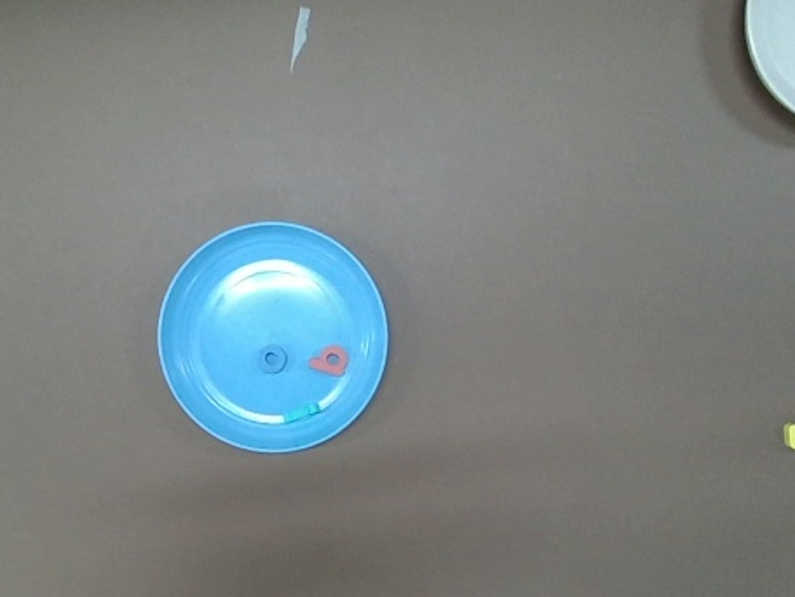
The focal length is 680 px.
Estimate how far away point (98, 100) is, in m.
0.588
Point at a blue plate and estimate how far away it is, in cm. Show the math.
Pixel: (272, 322)
Edge pixels: (273, 222), (273, 451)
Size in the image = 451 - 222 = 229 px
Actual size ≈ 19.7 cm
Depth = focal length · actual size / size in the image = 680 · 19.7 / 229 = 58.5 cm
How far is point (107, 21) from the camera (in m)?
0.582
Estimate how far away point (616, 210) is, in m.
0.585
